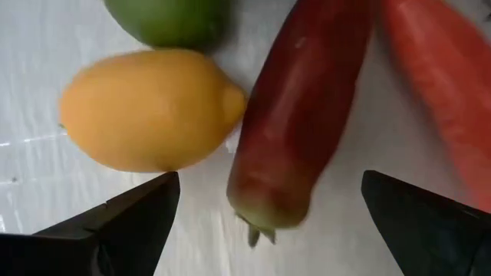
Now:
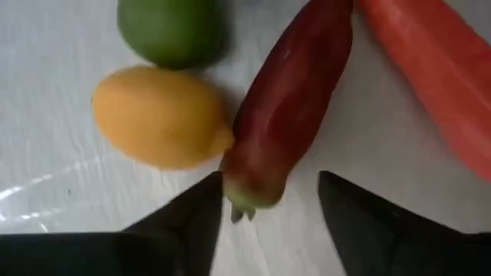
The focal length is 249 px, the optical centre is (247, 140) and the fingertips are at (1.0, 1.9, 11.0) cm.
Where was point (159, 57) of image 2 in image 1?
[157, 35]
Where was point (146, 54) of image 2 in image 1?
[142, 34]
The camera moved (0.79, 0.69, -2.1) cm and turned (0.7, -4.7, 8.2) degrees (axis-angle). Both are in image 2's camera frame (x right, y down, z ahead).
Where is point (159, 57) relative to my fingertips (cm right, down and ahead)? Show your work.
Match in image 1: (157, 35)
Lens distortion: small
Corrected for the turn = (157, 35) rotated by (-0.7, 4.7, -8.2) degrees = (167, 53)
Shift in x = 167 − 159 = 8 px, too small to triangulate
Depth by eye ≈ 12.7 cm
Right of the camera = (x − centre x) × depth / focal length = (159 − 247) × 12.7 / 249 = -4.5 cm
Down from the camera = (y − centre y) × depth / focal length = (57 − 140) × 12.7 / 249 = -4.2 cm
Offset = (right, down, depth) − fingertips = (-4.5, -4.2, 12.7) − (1.0, 1.9, 11.0) = (-5.5, -6.1, 1.7) cm
Between the fingers? no
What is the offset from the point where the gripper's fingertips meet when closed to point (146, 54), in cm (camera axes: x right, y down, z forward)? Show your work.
Match in image 1: (142, 34)
Lens distortion: small
Corrected for the turn = (142, 34) rotated by (-0.7, 4.7, -8.2) degrees = (153, 55)
Shift in x = 153 − 146 = 7 px, too small to triangulate
Depth by eye ≈ 12.7 cm
Right of the camera = (x − centre x) × depth / focal length = (146 − 247) × 12.7 / 249 = -5.2 cm
Down from the camera = (y − centre y) × depth / focal length = (54 − 140) × 12.7 / 249 = -4.4 cm
Offset = (right, down, depth) − fingertips = (-5.2, -4.4, 12.7) − (1.0, 1.9, 11.0) = (-6.2, -6.3, 1.7) cm
Between the fingers? no
